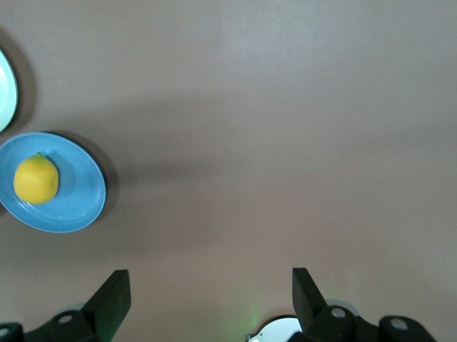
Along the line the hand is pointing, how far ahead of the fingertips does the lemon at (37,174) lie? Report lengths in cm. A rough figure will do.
roughly 30 centimeters
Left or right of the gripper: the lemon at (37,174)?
left
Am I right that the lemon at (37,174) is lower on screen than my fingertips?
no
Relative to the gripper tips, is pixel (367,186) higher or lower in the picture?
higher
